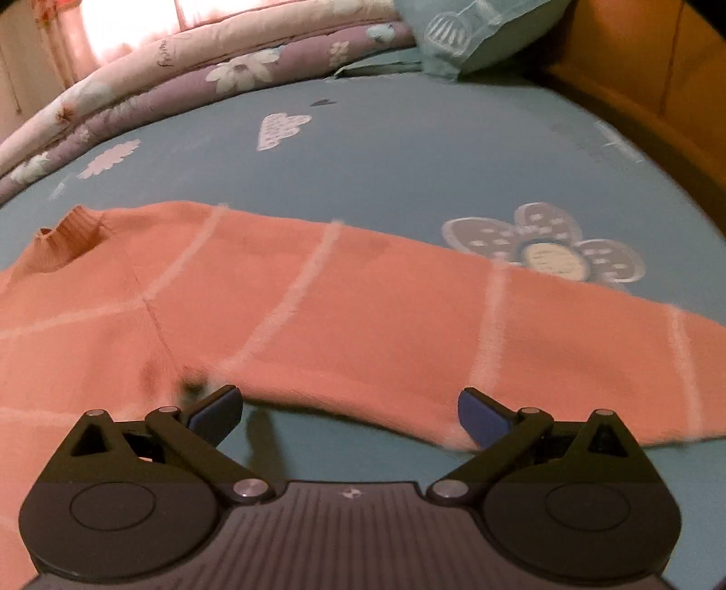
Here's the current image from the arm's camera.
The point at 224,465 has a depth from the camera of 2.5in.
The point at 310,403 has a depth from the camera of 5.7in.
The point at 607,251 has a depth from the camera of 8.1in.
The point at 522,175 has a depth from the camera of 10.8in.
